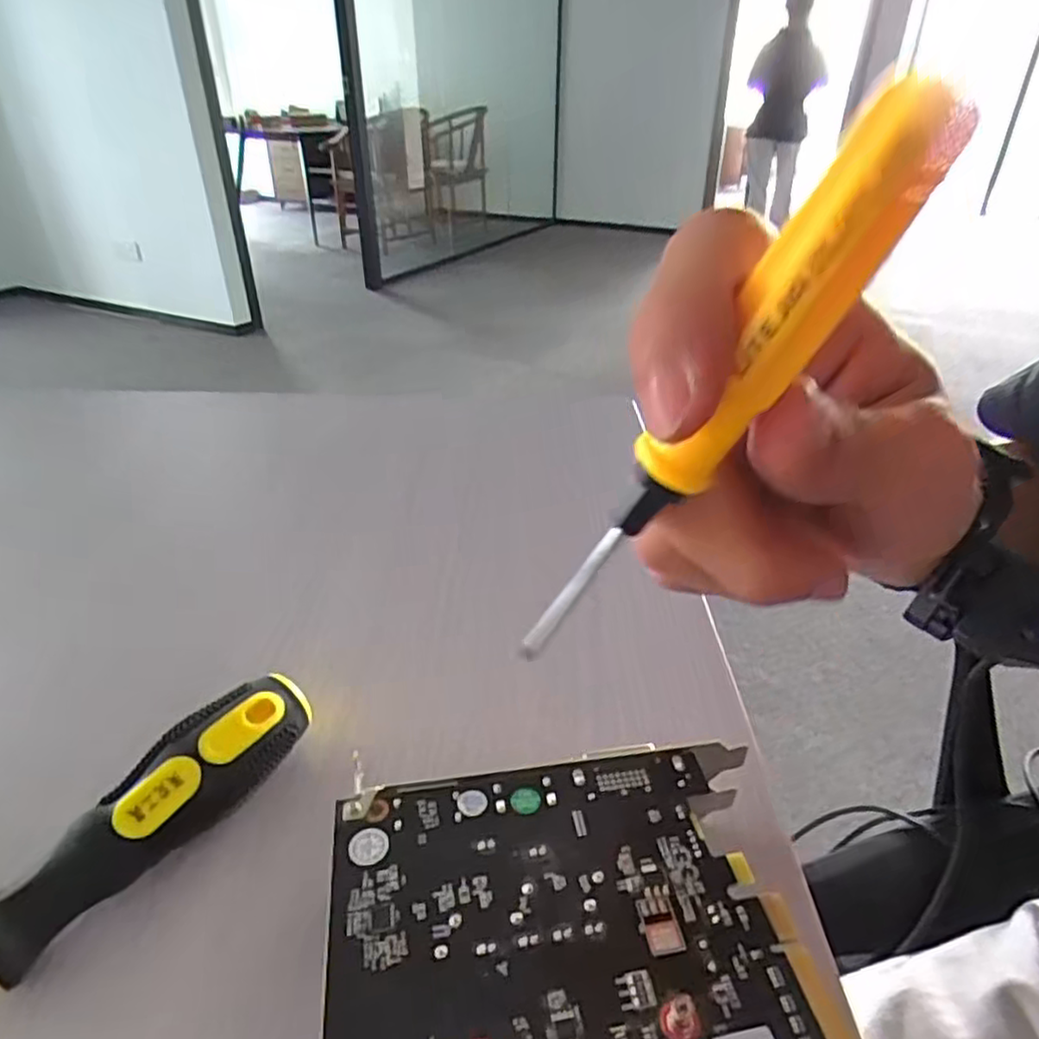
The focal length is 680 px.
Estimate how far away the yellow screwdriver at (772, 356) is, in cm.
12.4
